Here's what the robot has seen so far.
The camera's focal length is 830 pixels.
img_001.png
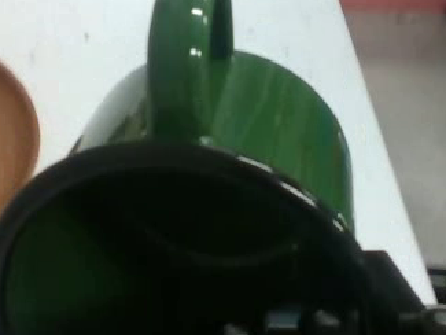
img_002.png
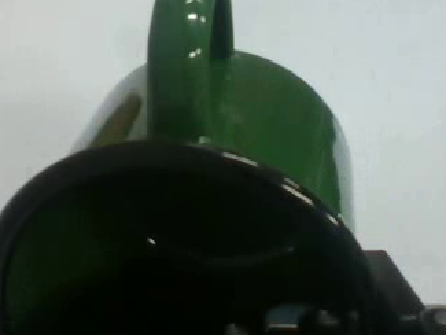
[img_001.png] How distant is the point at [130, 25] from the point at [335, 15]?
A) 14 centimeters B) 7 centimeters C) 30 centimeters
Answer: A
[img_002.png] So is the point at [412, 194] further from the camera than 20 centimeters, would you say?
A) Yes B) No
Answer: A
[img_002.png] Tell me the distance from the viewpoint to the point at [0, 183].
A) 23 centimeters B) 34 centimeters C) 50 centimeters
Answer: B
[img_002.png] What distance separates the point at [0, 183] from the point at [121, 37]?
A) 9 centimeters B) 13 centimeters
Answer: A
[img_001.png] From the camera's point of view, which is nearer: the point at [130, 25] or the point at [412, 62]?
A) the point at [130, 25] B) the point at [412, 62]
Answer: A
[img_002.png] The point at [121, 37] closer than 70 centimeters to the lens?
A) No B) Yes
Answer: B
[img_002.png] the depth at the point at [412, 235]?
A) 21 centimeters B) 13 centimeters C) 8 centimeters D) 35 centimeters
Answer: D
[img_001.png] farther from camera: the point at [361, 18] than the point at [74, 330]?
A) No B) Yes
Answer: B
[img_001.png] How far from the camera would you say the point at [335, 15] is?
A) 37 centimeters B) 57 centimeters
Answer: B
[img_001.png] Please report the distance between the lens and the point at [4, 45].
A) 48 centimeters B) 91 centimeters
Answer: A
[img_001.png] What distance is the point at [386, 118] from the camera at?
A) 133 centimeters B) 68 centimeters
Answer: A
